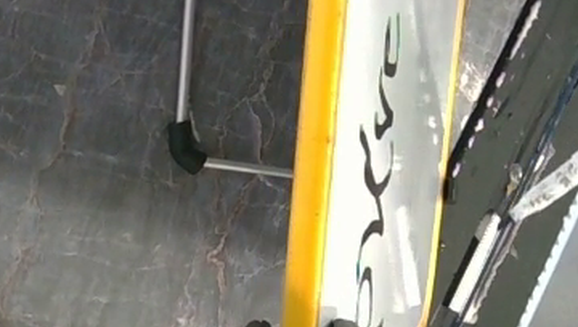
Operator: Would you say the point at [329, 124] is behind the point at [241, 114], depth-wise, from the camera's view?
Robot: no
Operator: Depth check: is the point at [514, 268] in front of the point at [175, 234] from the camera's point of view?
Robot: no
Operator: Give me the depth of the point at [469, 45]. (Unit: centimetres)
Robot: 42.6cm
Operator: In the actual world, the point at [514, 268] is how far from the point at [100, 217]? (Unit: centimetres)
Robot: 28.3cm
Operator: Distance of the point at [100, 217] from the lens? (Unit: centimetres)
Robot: 30.8cm
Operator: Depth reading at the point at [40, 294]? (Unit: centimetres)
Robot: 29.5cm
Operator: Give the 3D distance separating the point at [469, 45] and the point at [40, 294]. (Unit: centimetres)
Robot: 28.2cm
